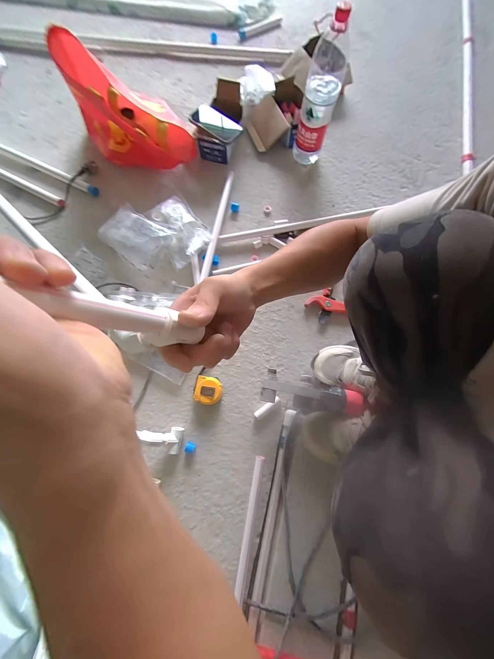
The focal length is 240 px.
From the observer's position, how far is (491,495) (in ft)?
0.446

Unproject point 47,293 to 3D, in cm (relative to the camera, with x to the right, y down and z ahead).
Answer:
(-10.3, -1.8, 12.3)

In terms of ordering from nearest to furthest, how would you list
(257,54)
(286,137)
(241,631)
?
(241,631) → (286,137) → (257,54)

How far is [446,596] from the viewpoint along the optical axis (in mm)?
119

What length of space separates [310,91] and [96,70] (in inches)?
21.61

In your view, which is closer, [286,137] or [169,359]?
[169,359]

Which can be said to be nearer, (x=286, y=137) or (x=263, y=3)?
(x=286, y=137)

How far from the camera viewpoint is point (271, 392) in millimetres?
503

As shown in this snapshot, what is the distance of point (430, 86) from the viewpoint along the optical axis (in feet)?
2.910

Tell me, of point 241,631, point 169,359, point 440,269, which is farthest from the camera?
point 169,359

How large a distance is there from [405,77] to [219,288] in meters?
1.307

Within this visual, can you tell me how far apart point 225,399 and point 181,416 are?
11.4cm

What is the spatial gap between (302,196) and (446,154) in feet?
1.749

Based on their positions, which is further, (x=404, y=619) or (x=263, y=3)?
(x=263, y=3)

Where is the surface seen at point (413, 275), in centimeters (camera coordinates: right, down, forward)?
(13.5, -4.4, 19.3)

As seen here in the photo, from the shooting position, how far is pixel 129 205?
725 mm

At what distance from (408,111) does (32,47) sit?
1.495 m

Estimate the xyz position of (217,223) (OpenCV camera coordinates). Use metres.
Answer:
(-0.088, -0.315, 0.708)

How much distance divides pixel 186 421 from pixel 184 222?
53.6 cm

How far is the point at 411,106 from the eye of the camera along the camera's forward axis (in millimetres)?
866

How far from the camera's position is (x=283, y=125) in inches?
30.01

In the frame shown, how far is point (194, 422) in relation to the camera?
1.911ft

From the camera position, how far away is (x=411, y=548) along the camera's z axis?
13.1 centimetres
